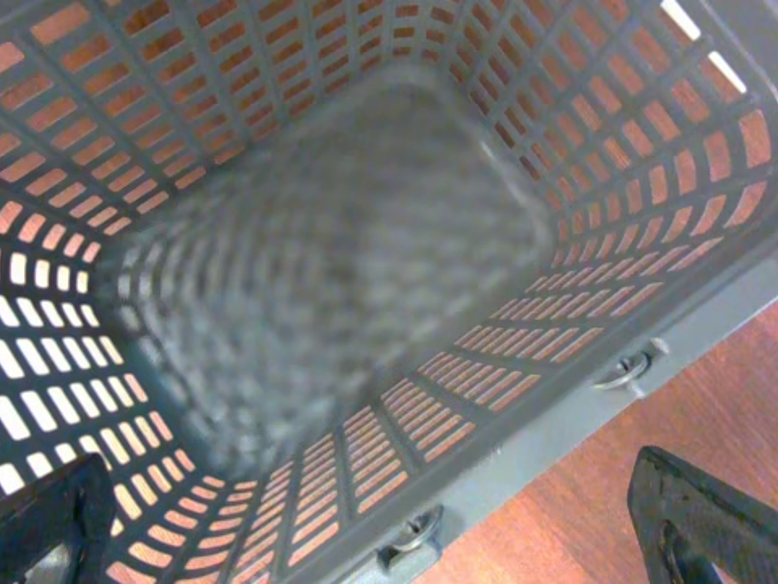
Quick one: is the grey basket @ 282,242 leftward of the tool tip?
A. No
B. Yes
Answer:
B
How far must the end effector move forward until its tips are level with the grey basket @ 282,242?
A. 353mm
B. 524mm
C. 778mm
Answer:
A
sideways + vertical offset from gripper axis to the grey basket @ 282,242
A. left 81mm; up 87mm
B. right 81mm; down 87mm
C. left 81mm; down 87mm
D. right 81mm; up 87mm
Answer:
C
